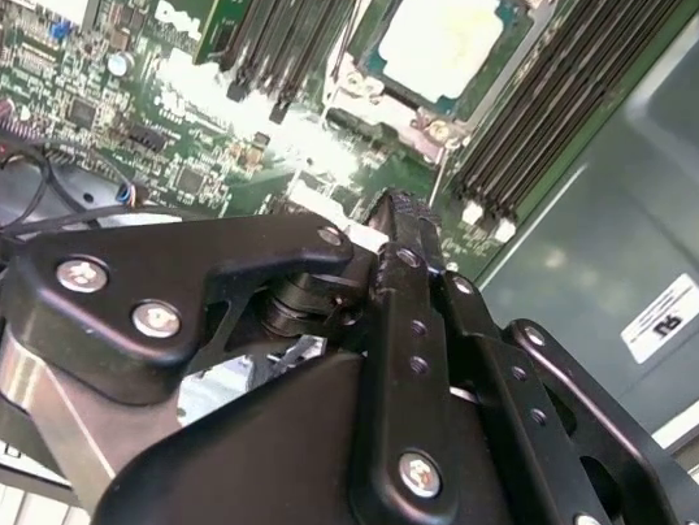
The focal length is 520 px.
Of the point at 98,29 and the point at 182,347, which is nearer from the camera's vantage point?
the point at 182,347

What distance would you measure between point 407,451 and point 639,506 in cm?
5.3

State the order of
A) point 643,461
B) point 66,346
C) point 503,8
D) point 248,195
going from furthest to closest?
point 248,195 → point 503,8 → point 643,461 → point 66,346

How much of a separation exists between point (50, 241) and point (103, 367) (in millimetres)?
21

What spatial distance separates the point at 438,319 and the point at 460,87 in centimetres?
15.9

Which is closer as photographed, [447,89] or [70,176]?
[447,89]

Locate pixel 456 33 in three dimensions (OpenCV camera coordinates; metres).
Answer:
(0.046, -0.098, 0.216)

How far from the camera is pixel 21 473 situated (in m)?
0.270

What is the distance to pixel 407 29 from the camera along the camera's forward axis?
0.705ft

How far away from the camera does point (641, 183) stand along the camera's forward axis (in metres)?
0.203

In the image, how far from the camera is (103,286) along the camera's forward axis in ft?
0.234

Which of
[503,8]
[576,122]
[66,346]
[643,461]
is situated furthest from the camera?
[576,122]

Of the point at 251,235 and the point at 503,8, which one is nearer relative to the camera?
the point at 251,235

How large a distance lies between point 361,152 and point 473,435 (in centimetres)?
19.0

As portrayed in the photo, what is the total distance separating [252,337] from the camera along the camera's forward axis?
0.346 feet

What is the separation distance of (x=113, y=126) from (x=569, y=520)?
257 mm

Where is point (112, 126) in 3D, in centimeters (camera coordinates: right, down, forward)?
(-11.6, -6.7, 25.4)

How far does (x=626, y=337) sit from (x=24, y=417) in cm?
17.6

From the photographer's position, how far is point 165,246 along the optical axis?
0.280ft

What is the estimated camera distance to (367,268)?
124 millimetres

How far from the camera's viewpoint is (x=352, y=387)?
8.2 centimetres

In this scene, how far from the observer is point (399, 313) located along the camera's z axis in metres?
0.094

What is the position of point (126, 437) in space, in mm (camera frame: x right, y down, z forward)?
(-28, 22, 65)
